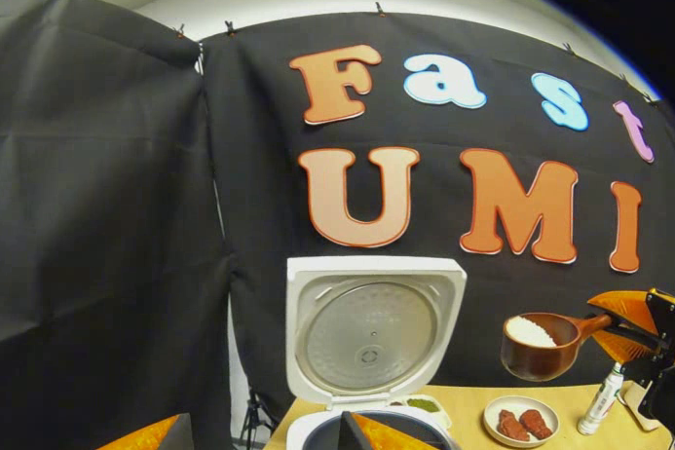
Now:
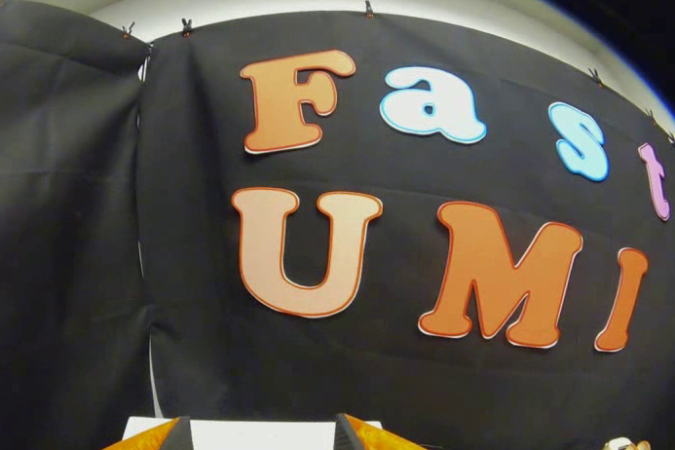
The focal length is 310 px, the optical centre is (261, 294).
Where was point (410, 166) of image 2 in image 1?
[434, 126]
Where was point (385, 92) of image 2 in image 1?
[406, 74]
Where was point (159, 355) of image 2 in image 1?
[237, 302]
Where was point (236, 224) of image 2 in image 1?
[303, 178]
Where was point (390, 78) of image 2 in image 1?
[407, 64]
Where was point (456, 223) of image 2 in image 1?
[475, 164]
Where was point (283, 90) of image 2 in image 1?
[328, 76]
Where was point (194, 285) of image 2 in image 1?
[270, 234]
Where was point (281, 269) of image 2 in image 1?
[345, 209]
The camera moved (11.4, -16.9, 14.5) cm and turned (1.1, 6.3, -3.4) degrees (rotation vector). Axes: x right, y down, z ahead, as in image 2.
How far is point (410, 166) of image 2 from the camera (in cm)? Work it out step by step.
Match in image 1: (434, 126)
Lens distortion: too large to triangulate
Depth by eye ≈ 51.1 cm
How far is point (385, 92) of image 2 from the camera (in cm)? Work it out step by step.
Match in image 1: (406, 74)
Lens distortion: too large to triangulate
Depth by eye ≈ 49.3 cm
